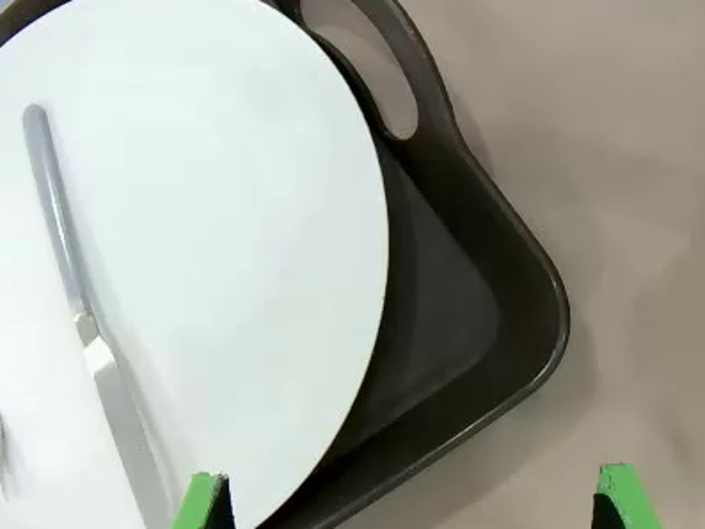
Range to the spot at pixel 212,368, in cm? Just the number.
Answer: 24.0
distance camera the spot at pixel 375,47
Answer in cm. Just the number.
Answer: 26.3
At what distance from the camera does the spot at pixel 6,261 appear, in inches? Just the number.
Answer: 10.7
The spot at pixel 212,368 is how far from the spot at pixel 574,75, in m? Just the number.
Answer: 0.184
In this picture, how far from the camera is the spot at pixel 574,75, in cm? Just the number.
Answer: 24.4
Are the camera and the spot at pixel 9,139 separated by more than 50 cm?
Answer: no
